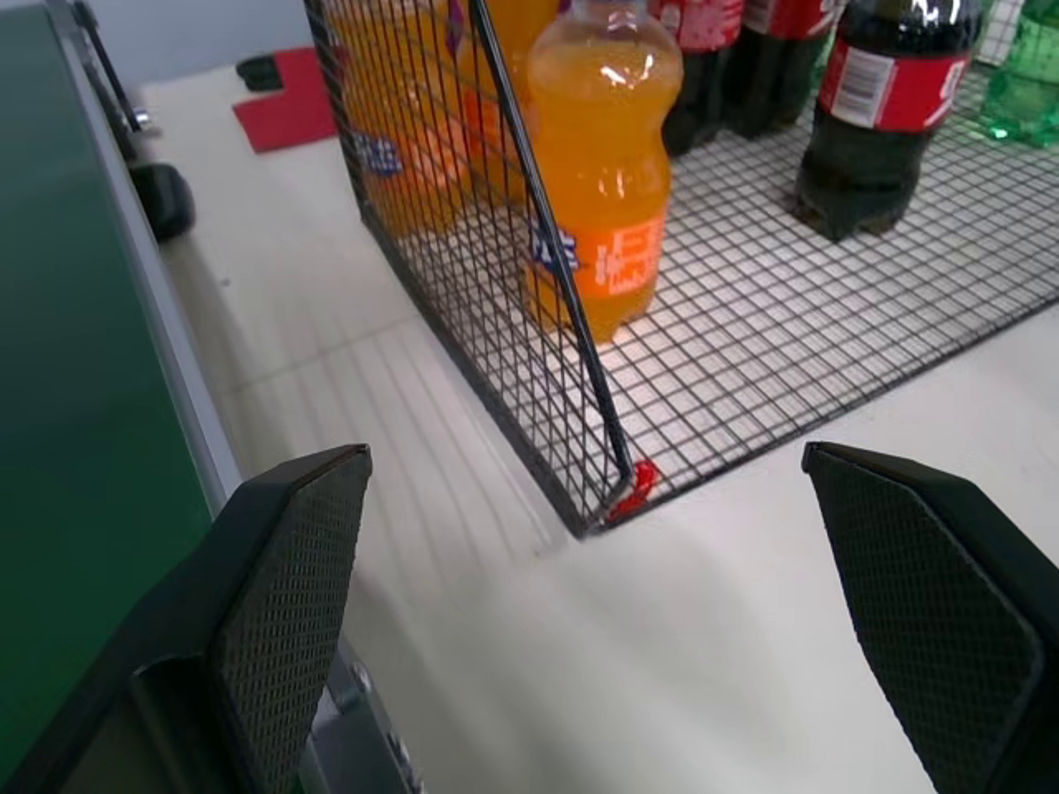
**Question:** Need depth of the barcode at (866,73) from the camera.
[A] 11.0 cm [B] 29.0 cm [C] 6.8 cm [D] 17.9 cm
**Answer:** [B] 29.0 cm

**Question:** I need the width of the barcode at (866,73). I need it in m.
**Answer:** 0.021 m.

